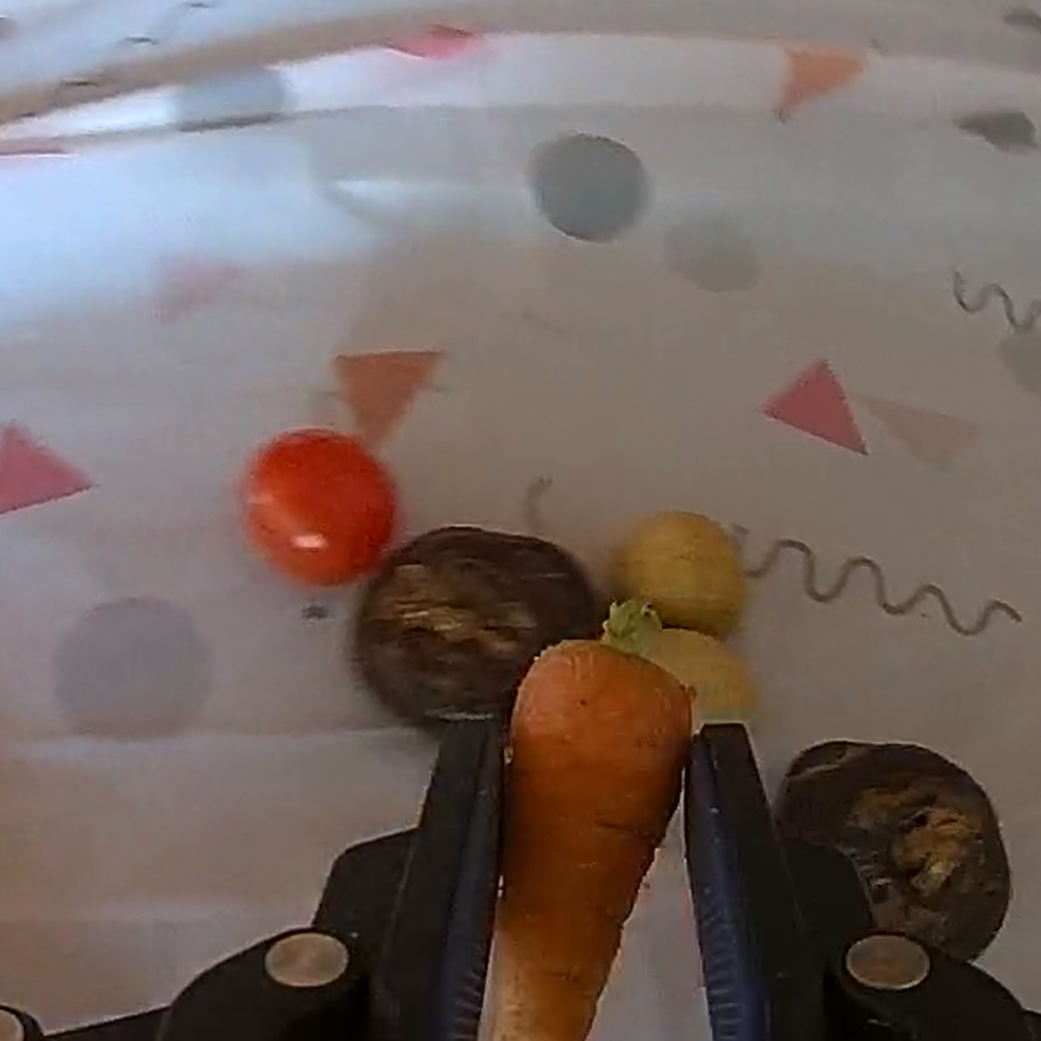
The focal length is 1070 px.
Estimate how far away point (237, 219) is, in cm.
25.1
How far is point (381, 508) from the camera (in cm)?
20.2
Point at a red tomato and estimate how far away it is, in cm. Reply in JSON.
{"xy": [311, 490], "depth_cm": 19.6}
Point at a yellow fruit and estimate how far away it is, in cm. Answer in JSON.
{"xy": [678, 562], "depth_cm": 20.2}
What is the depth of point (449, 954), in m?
0.076
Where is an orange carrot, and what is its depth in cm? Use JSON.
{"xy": [600, 725], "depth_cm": 11.2}
